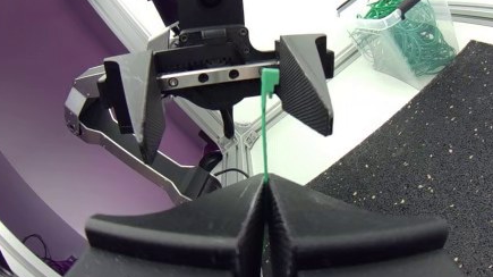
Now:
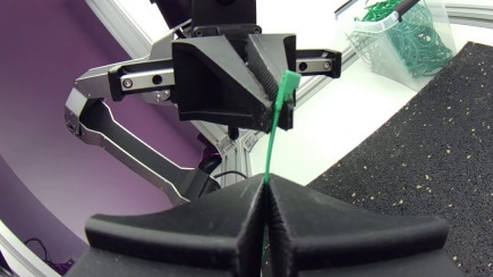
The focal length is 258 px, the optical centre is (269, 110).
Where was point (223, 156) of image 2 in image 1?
[224, 153]
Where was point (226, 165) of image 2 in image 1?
[226, 162]
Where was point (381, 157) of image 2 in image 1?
[383, 155]
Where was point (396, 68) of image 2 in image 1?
[398, 66]
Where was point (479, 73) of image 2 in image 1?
[482, 72]
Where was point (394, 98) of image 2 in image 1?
[397, 96]
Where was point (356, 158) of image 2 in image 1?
[357, 156]
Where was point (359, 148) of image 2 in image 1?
[361, 146]
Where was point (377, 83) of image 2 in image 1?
[380, 81]
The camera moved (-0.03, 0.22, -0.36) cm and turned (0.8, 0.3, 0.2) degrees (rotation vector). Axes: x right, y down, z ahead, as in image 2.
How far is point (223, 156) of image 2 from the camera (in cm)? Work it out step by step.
Match in image 1: (224, 153)
Lens distortion: small
With the camera's turn undone = (224, 153) rotated by (-0.8, -0.3, -0.2) degrees = (223, 157)
Shift in y = 157 - 156 = 1 px, too small to triangulate
Depth ≈ 76.9 cm
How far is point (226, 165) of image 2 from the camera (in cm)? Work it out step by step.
Match in image 1: (226, 162)
Lens distortion: small
With the camera's turn undone = (226, 162) rotated by (-0.8, -0.3, -0.2) degrees = (225, 166)
Shift in x = 225 - 226 = -1 px, too small to triangulate
Depth ≈ 73.1 cm
